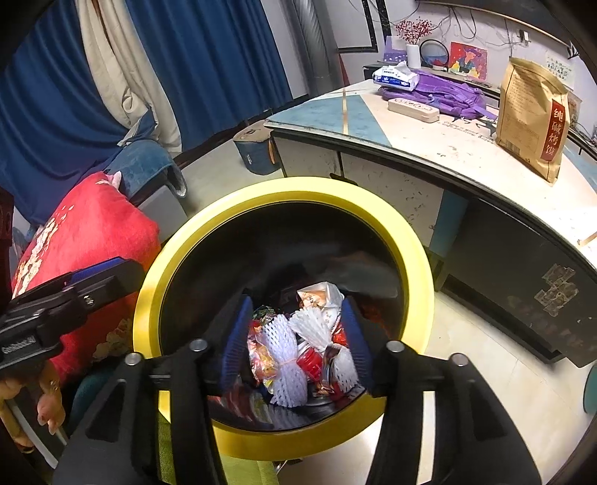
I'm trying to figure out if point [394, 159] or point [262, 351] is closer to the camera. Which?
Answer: point [262, 351]
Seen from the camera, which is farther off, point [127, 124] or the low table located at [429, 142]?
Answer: point [127, 124]
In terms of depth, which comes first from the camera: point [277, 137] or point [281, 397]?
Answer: point [281, 397]
